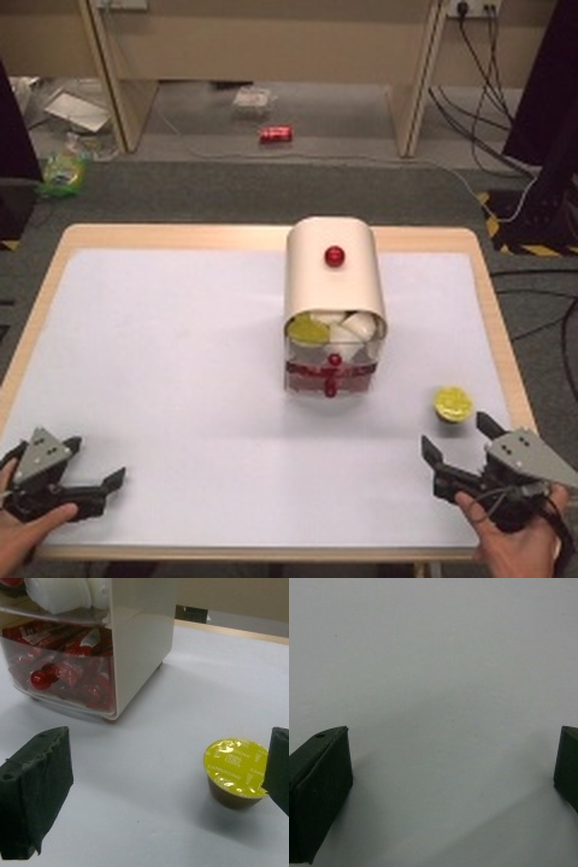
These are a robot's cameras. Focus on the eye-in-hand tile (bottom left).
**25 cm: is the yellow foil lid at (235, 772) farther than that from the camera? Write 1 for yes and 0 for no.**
0

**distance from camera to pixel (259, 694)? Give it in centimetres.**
31 cm

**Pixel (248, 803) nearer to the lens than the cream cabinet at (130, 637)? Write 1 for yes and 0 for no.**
1

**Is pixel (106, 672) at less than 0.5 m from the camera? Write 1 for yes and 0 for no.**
1

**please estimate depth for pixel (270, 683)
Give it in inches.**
13 in

